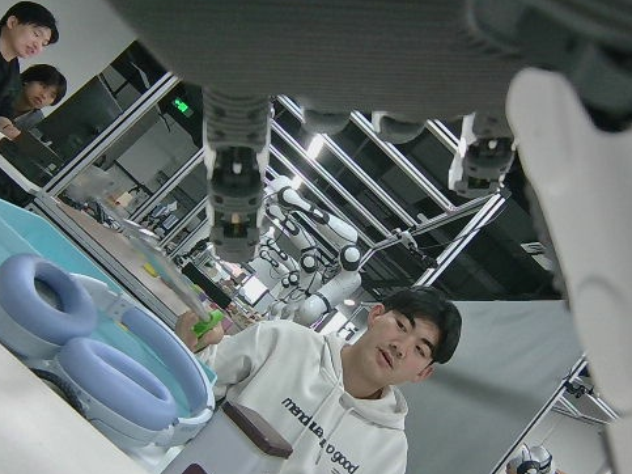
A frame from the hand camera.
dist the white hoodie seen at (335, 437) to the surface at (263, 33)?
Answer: About 128.1 centimeters.
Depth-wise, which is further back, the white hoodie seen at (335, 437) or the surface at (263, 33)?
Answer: The white hoodie seen at (335, 437) is deeper.
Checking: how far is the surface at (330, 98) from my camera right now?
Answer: I'd estimate 9.9 centimeters.
